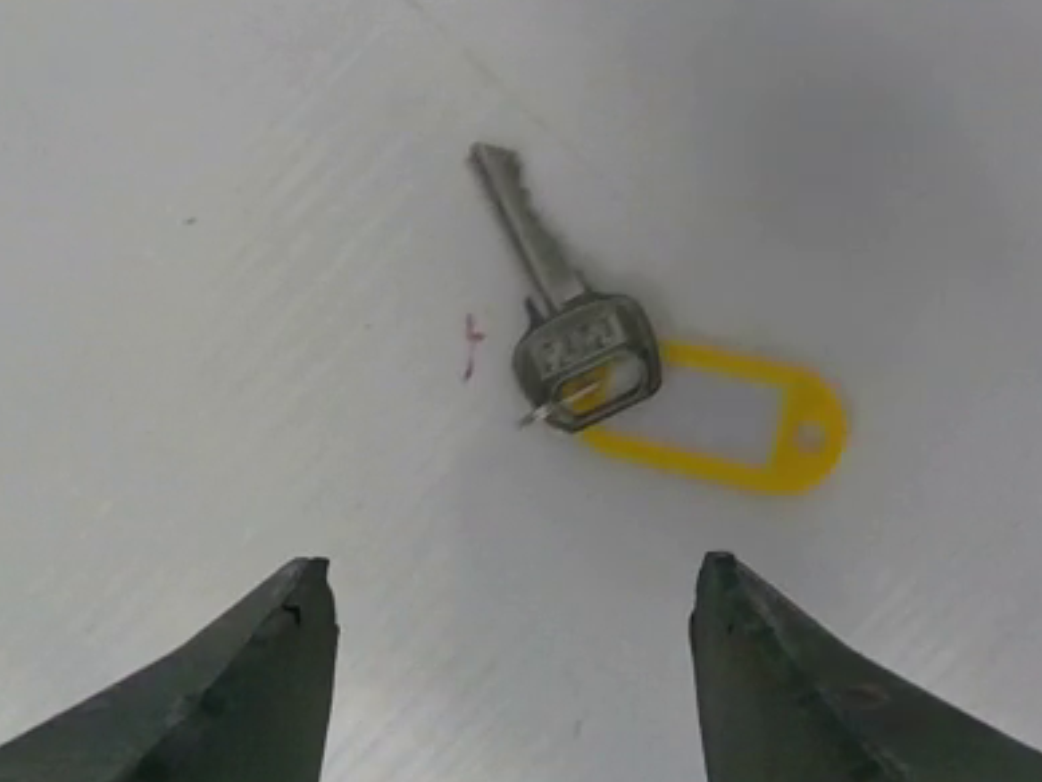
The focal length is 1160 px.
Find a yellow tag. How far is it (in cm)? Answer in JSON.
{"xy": [799, 456], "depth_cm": 19.9}
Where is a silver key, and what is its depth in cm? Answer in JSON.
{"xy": [587, 357], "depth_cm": 20.2}
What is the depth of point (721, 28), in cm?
19.3
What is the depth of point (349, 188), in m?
0.21
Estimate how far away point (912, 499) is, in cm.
19.7
